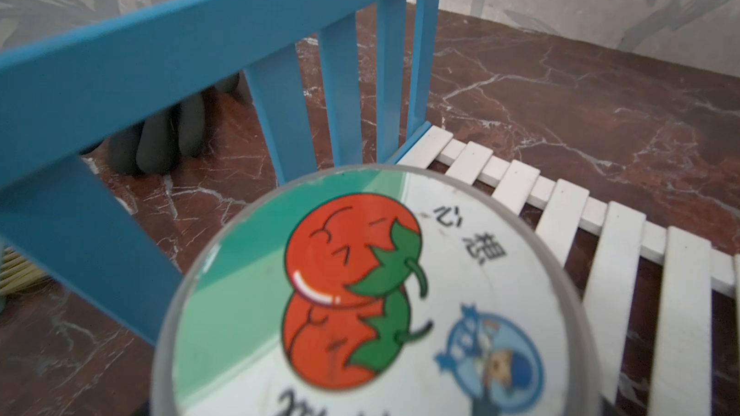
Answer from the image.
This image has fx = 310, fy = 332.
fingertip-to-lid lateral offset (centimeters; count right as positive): -1.5
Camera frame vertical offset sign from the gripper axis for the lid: up
